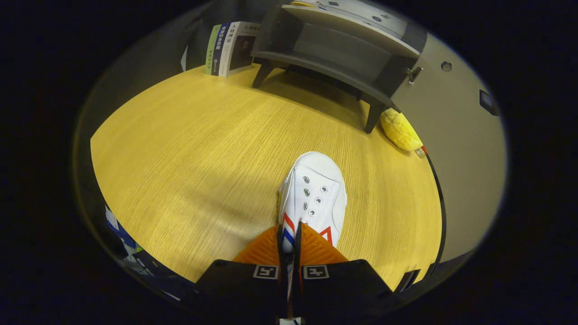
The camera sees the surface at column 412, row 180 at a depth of 268 millimeters.
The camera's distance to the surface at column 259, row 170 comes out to 198 millimeters.
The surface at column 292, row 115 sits 277 millimeters from the camera.
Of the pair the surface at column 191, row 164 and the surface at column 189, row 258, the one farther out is the surface at column 191, row 164.
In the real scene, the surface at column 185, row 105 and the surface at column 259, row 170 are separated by 263 millimeters, point to point.
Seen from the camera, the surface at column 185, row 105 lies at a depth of 240 millimeters.
